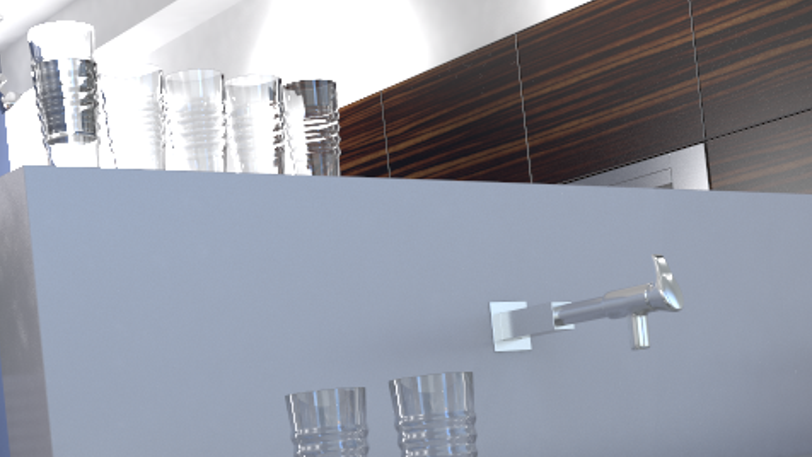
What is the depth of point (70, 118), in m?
1.58
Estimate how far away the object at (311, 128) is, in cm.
180.9
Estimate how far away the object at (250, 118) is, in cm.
176.1
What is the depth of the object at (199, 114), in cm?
171.4
